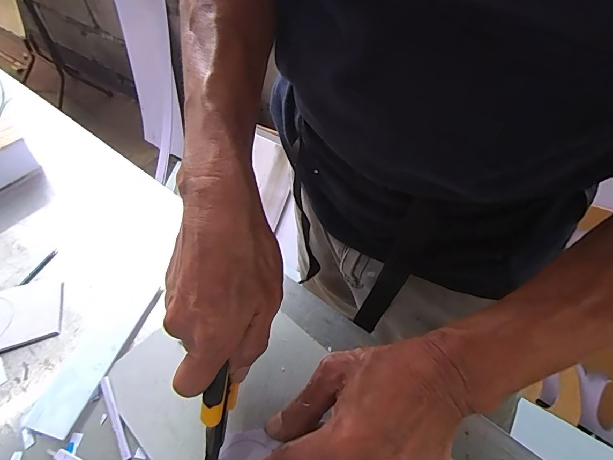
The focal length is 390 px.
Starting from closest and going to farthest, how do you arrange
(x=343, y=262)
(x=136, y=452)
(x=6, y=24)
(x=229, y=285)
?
(x=229, y=285), (x=136, y=452), (x=343, y=262), (x=6, y=24)

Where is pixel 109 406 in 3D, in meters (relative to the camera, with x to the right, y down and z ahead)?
(-0.145, 0.129, 0.284)

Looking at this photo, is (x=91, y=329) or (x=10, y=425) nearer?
(x=10, y=425)

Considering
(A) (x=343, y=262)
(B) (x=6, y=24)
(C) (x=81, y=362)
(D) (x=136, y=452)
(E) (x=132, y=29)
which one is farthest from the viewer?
(B) (x=6, y=24)

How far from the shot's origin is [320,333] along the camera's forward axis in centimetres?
32.2

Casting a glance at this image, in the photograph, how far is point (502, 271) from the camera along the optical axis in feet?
1.111

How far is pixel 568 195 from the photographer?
0.958 feet

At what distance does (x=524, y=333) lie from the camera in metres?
0.228

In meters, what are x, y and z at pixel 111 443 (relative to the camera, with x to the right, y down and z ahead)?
(-0.137, 0.150, 0.272)

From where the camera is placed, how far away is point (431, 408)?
0.231 meters

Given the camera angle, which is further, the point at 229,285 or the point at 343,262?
the point at 343,262

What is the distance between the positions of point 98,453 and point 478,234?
0.328 metres

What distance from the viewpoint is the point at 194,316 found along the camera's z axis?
8.87 inches

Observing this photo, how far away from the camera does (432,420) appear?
22.9 centimetres

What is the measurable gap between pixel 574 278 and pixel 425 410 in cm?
12.0

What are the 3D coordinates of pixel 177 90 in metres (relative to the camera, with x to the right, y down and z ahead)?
(-0.506, -0.544, 1.509)

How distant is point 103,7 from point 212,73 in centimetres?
186.8

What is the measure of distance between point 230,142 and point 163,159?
1.376 metres

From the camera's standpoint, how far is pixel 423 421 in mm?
226

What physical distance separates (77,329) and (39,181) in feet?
0.806

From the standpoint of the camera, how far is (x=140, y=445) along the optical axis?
0.872 ft

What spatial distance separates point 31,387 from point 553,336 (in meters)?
0.369

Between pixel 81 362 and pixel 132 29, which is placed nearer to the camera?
pixel 81 362
